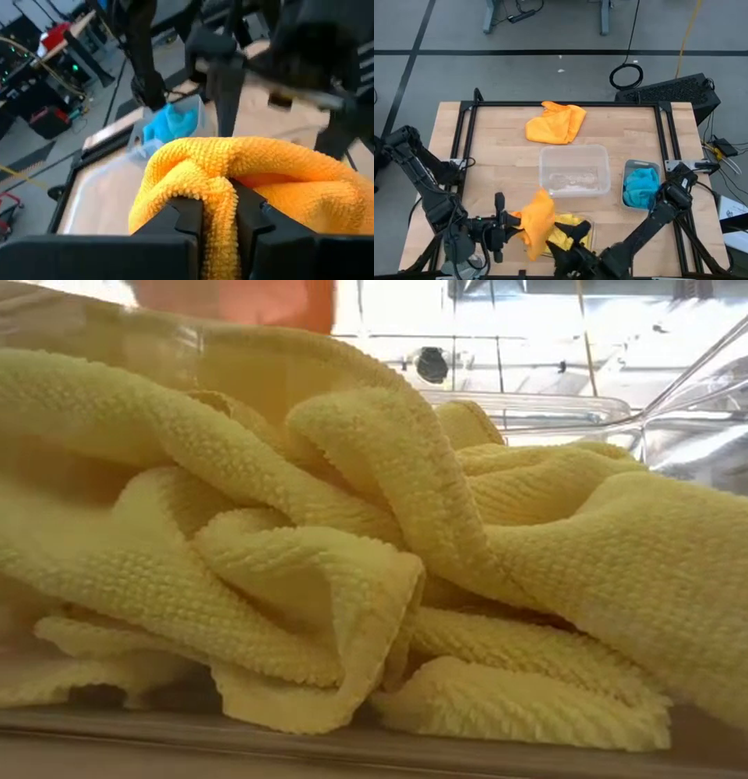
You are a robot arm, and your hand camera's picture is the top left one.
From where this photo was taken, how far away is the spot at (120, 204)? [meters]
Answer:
Estimated at 0.610 m.
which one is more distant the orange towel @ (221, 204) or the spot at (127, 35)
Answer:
The more distant is the spot at (127, 35).
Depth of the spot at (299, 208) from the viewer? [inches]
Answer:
About 3.6 in.
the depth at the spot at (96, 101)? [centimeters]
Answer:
416.1 cm or so.
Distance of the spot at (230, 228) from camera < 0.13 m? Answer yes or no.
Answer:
yes
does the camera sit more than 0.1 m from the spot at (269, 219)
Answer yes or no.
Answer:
no
